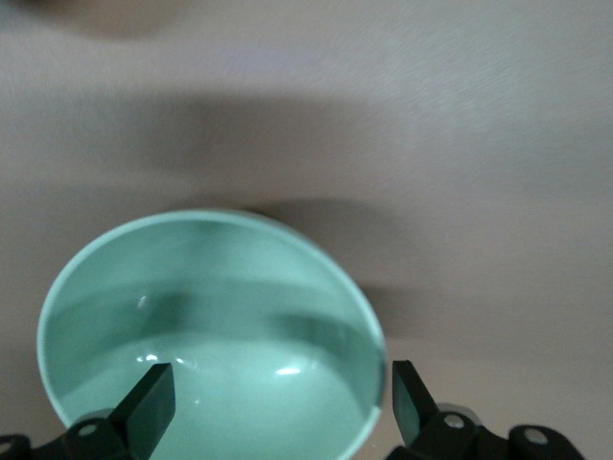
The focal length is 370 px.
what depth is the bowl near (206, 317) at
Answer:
The camera is 18.9 centimetres from the bowl near (206, 317).
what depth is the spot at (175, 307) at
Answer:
The camera is 18.7 centimetres from the spot at (175, 307).
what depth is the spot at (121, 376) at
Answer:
The camera is 17.9 centimetres from the spot at (121, 376).
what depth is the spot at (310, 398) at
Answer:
The camera is 18.2 centimetres from the spot at (310, 398).
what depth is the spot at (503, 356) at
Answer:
The camera is 19.3 centimetres from the spot at (503, 356).
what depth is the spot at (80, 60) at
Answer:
The camera is 15.6 centimetres from the spot at (80, 60).
